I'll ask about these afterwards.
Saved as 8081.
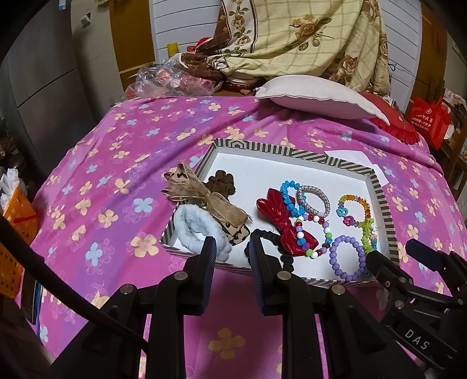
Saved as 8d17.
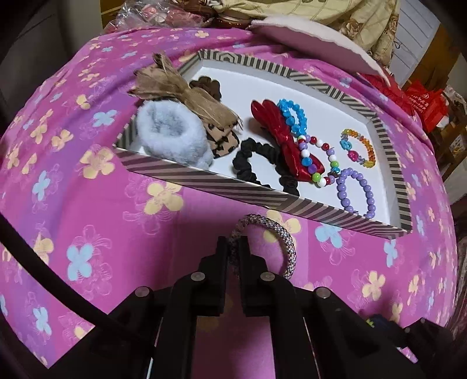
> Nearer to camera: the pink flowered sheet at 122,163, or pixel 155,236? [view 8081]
pixel 155,236
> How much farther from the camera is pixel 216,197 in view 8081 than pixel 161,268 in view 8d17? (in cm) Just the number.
11.2
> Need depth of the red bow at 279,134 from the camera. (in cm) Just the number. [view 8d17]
17.1
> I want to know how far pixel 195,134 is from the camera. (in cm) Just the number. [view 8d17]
12.1
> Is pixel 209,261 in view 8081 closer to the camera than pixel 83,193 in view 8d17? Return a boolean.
True
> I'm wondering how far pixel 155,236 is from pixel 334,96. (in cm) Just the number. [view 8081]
52.4
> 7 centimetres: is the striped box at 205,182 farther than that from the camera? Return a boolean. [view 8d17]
True
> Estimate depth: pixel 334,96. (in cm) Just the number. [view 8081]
37.2
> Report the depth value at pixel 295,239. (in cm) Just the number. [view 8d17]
15.1
